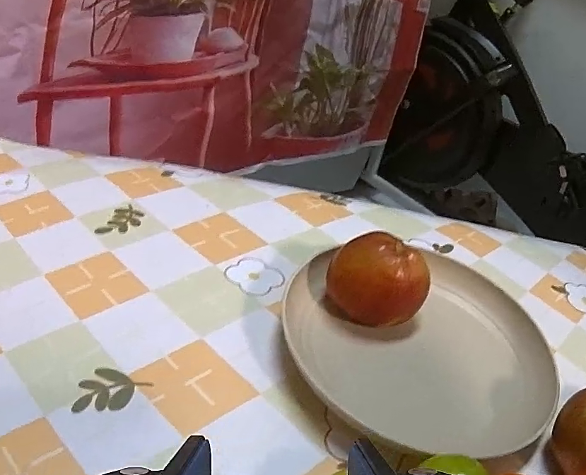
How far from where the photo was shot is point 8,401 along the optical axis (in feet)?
0.848

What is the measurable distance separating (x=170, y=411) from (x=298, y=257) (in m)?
0.182

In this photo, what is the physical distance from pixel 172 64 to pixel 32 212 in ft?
1.761

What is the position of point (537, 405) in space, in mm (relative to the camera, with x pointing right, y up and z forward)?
(165, -106, 313)

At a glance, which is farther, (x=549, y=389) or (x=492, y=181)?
(x=492, y=181)

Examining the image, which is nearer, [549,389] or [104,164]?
[549,389]

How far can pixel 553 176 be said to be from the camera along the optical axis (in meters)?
1.204

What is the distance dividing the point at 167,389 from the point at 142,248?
0.452ft

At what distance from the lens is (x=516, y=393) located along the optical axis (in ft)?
1.102

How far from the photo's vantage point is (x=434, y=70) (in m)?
1.363

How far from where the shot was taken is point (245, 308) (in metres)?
0.363

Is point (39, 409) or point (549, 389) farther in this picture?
point (549, 389)

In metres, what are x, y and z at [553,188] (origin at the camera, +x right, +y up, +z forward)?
(0.656, 0.144, 1.227)

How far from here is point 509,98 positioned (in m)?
1.271

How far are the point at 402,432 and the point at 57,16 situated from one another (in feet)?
2.348

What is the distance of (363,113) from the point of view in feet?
4.274

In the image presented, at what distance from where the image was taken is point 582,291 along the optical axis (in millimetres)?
483

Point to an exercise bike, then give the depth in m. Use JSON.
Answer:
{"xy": [556, 145], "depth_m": 1.114}
